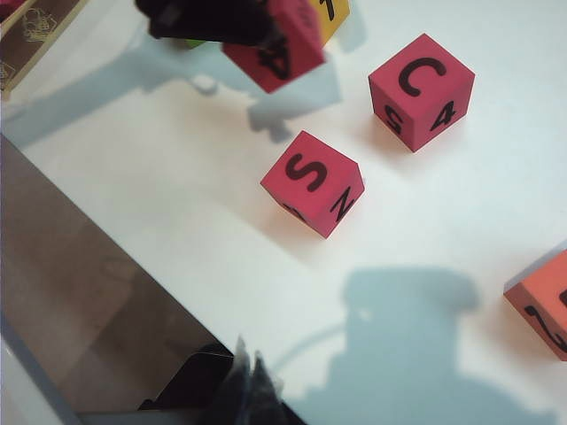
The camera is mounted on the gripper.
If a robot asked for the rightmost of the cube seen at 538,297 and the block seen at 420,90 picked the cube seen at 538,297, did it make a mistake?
no
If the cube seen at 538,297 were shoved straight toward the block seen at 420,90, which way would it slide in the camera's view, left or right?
left
